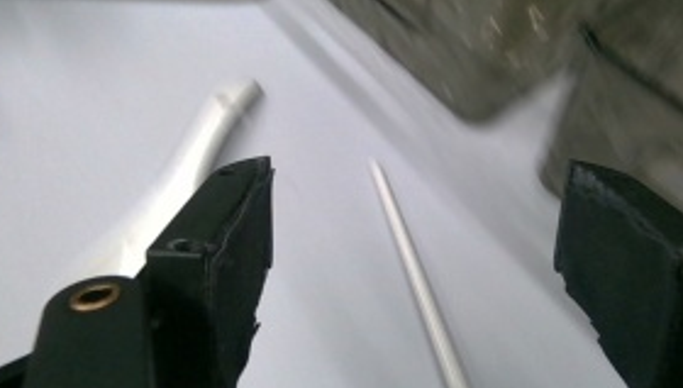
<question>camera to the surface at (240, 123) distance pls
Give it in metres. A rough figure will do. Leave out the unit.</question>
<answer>0.24</answer>
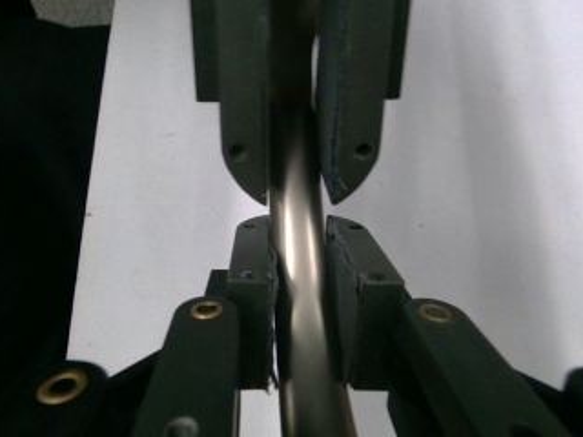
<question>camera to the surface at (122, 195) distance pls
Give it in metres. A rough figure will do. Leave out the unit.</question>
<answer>0.16</answer>
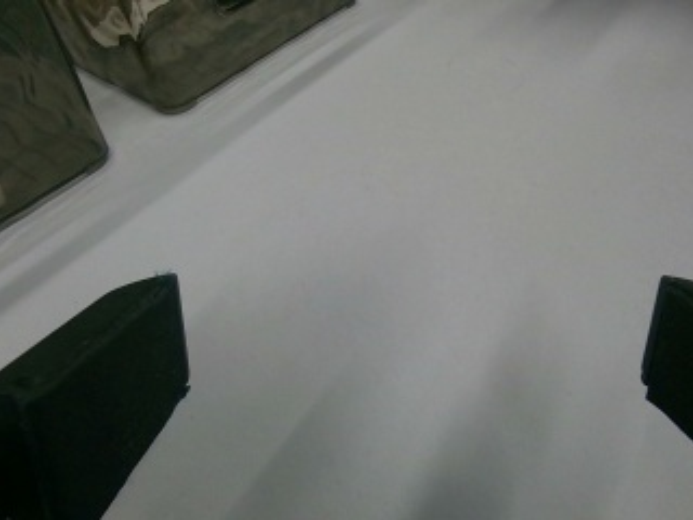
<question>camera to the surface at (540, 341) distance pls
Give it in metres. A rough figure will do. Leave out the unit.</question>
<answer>0.15</answer>
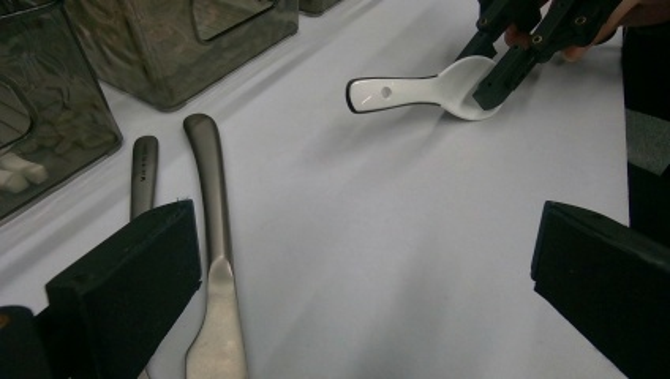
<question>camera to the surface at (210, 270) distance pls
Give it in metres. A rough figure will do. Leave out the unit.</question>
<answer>0.15</answer>
